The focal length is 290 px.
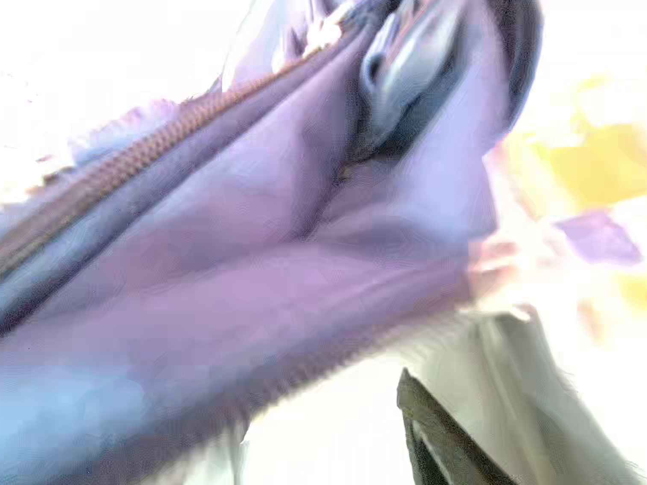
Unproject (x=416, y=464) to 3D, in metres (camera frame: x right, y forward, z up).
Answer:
(0.026, 0.088, -0.059)

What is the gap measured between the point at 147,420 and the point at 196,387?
17 millimetres

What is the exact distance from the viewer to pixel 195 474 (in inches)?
7.30

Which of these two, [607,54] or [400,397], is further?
[607,54]

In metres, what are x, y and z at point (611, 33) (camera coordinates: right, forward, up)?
(0.200, 0.217, 0.137)

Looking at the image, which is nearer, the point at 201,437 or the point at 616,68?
the point at 201,437

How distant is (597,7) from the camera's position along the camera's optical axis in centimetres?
22.2

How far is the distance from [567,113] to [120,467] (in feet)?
0.977

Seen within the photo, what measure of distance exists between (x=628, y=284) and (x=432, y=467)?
19.2cm

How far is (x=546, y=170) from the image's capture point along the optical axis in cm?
21.3

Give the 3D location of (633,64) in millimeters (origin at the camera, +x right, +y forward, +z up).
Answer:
(207, 211, 112)

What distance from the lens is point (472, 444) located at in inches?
2.77

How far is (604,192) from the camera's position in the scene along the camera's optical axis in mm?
201

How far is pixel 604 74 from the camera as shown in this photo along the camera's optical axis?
216mm

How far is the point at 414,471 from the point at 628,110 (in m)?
0.256

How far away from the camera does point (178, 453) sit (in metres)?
0.082

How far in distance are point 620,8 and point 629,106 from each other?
0.070m

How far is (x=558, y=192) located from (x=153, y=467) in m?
0.257

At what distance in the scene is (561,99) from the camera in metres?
0.222

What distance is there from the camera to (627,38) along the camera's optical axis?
0.214 metres
